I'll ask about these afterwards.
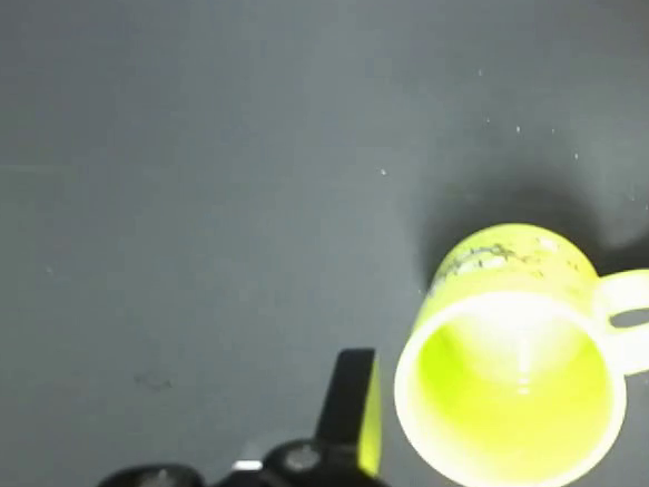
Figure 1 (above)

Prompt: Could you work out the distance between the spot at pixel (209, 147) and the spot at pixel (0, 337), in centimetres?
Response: 16.1

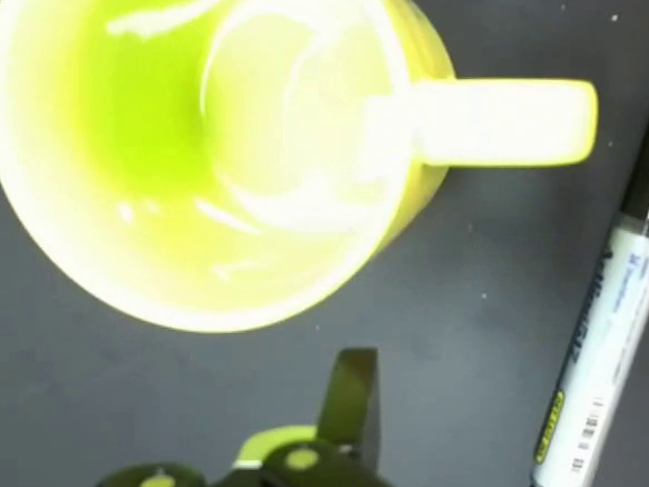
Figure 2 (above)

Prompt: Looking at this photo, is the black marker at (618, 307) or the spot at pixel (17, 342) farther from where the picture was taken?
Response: spot at pixel (17, 342)

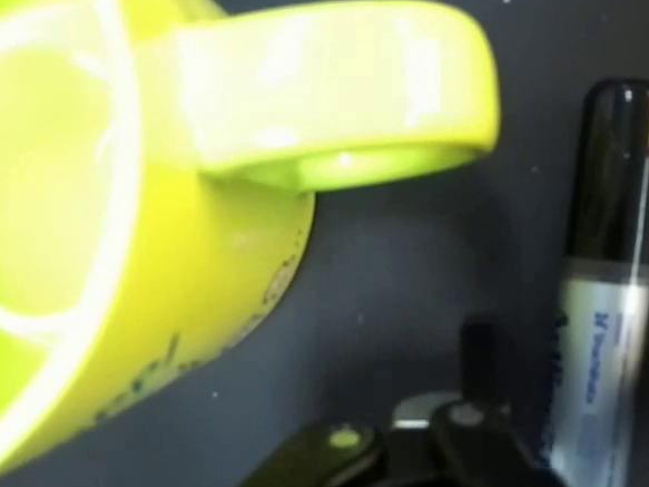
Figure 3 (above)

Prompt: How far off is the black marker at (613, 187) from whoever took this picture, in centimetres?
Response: 15.1

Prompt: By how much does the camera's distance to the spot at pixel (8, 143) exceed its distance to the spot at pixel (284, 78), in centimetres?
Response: 8.3

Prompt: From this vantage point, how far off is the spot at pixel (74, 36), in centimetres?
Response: 17.3

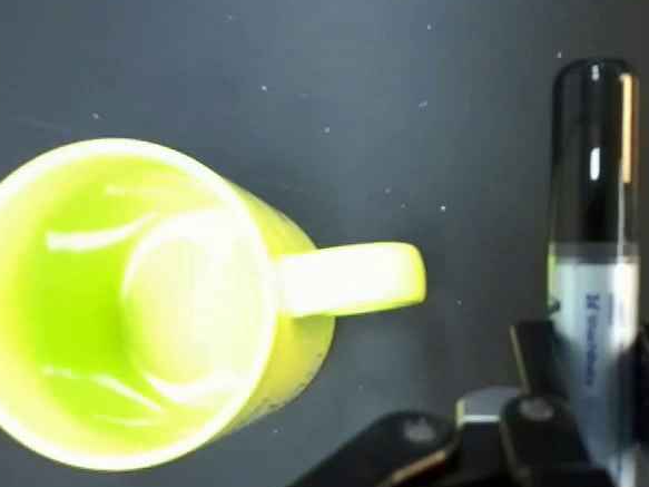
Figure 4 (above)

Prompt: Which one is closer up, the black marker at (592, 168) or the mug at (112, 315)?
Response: black marker

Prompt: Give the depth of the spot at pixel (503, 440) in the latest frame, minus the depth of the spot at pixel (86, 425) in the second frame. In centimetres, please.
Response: -17.9

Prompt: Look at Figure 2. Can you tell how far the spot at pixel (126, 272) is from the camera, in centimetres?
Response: 18.3

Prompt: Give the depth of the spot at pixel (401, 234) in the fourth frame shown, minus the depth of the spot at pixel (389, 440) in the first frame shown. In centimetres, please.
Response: -12.0

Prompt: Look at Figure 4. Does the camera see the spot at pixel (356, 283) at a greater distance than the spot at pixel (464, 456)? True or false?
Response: True.

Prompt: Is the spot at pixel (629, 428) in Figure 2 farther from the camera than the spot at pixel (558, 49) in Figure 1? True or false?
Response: False.

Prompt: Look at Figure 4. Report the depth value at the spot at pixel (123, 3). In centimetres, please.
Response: 33.4

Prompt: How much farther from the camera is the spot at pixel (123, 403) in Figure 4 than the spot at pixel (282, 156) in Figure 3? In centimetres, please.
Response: 18.8

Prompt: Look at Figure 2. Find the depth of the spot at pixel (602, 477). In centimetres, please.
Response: 25.3

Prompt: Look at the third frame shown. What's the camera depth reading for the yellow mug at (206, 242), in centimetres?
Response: 10.3

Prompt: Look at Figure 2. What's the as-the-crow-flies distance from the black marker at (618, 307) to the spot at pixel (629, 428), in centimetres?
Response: 4.9

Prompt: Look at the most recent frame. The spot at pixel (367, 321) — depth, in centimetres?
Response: 30.6

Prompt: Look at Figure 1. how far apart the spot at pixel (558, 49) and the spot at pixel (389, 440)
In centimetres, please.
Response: 21.5

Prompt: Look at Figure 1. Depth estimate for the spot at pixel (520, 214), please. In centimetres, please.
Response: 37.3

